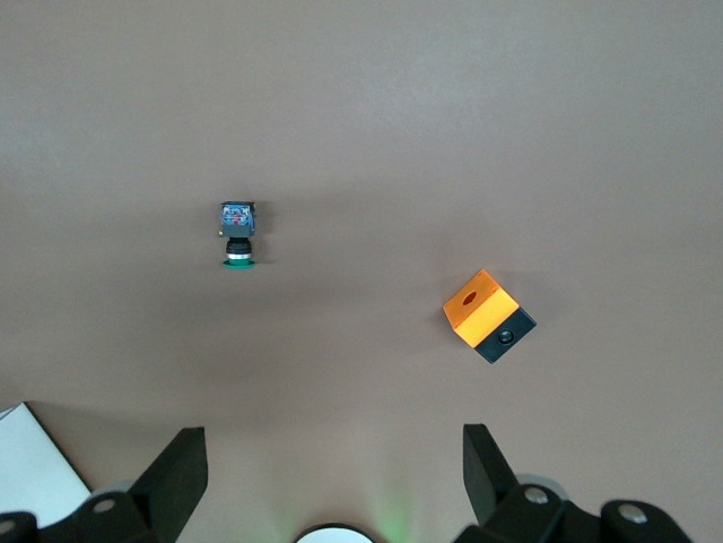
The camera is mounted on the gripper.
Q1. How far forward of the tool tip is the block near (482, 313), along the tool axis?
A1. About 32.3 centimeters.

Q2. Need the left-right offset of the block near (482, 313) wrt the fingertips.
A2. Right: 14.7 centimeters.

